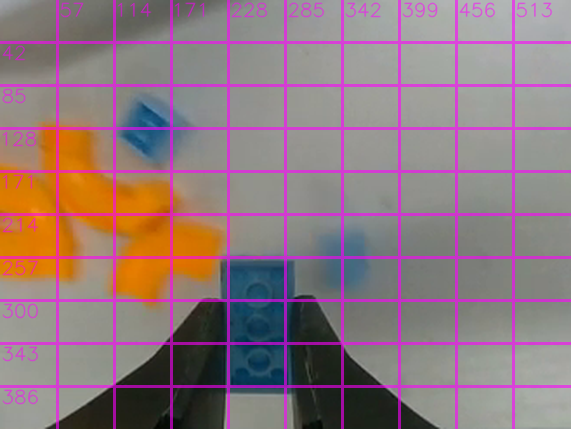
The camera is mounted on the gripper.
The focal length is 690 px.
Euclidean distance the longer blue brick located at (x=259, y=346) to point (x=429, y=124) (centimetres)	9
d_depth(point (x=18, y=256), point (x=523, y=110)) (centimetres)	4
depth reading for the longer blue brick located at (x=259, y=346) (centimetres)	14
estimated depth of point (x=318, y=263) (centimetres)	22
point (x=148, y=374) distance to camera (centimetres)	10
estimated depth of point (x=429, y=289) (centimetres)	21
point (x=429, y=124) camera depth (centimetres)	20
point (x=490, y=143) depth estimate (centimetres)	20
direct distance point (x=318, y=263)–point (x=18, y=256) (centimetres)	10
